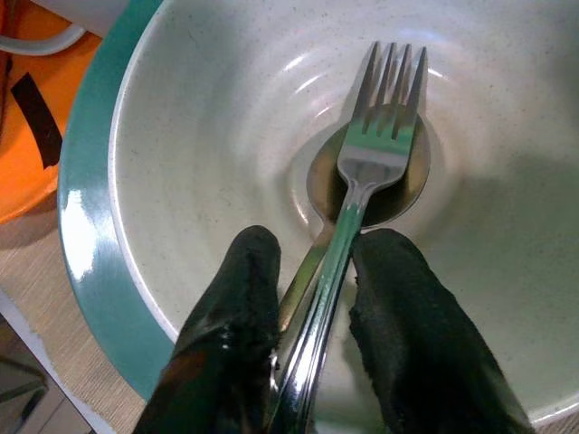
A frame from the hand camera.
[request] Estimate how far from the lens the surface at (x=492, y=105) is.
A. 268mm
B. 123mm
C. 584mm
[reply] B. 123mm
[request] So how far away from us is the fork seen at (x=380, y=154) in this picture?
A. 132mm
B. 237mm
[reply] A. 132mm
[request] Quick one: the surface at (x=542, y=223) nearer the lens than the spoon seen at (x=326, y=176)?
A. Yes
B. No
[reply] A. Yes
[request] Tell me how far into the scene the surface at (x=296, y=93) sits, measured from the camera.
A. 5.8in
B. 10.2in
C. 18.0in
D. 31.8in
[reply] A. 5.8in
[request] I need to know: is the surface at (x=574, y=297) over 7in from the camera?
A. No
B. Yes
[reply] A. No
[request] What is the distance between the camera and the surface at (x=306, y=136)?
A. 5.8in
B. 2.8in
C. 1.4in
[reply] A. 5.8in
